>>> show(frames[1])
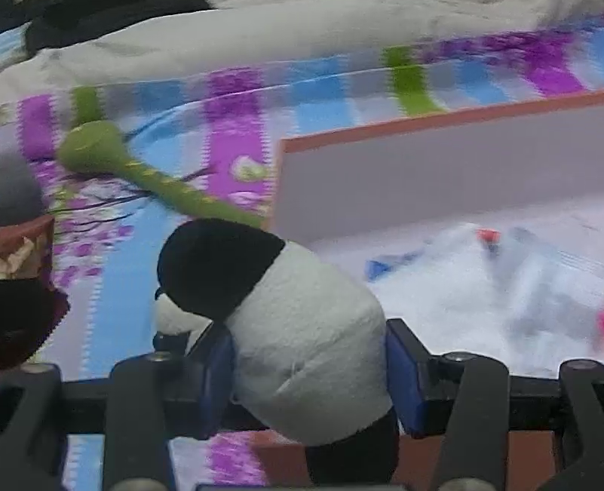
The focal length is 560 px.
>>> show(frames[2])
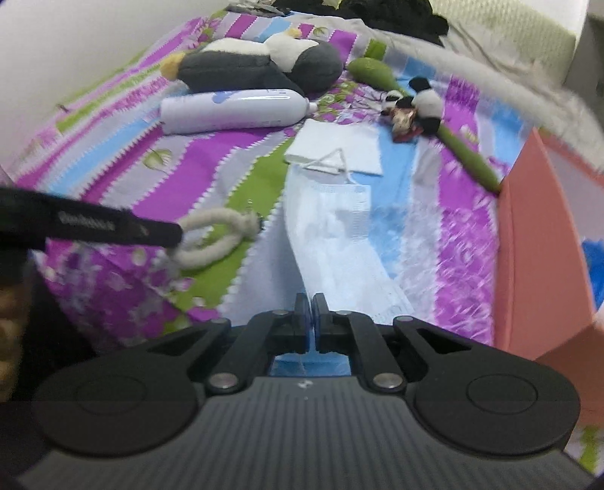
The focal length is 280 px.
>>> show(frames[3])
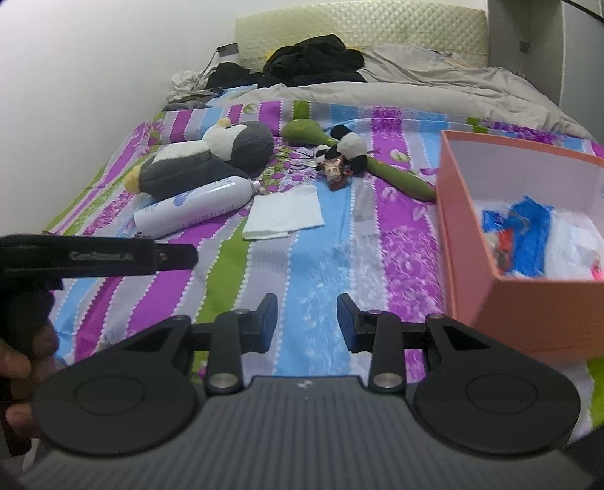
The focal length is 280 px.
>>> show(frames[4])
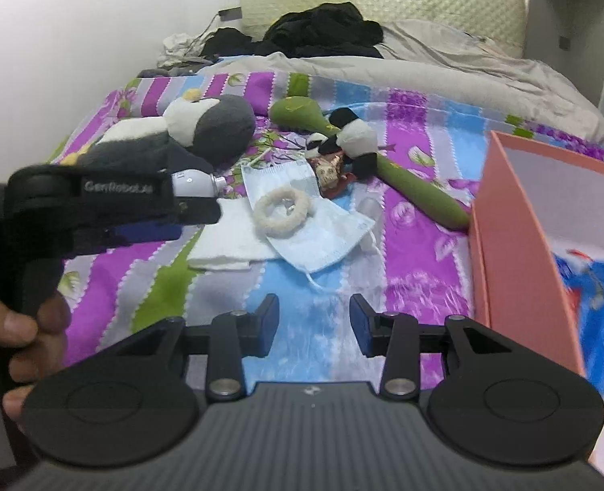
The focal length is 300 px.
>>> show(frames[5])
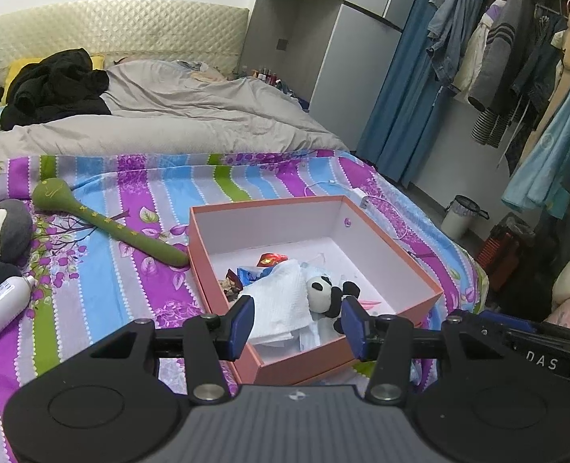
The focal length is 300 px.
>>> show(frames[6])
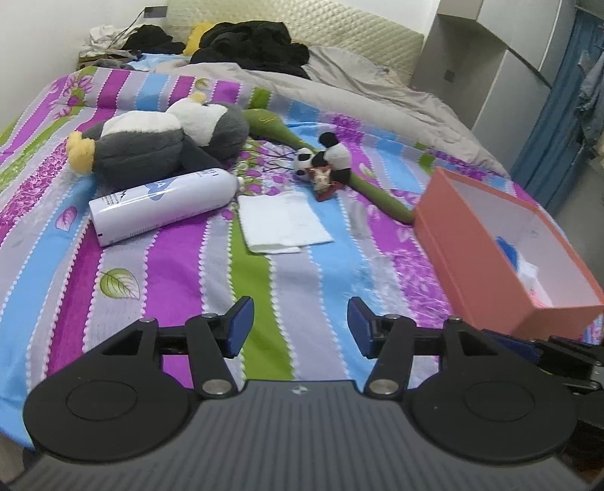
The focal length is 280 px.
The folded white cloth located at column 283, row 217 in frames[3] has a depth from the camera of 440 mm.
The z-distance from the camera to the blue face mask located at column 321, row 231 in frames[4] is 313 mm.
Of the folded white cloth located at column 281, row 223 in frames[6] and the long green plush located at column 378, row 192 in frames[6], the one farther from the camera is the long green plush.
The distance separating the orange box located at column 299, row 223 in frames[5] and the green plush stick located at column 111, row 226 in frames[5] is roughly 398 mm.
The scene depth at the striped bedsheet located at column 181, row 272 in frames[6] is 295 mm.
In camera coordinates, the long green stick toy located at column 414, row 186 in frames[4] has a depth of 346 mm.
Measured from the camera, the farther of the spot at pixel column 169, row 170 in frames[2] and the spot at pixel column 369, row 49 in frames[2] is the spot at pixel column 369, row 49 in frames[2].
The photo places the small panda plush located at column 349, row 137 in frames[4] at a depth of 366 mm.
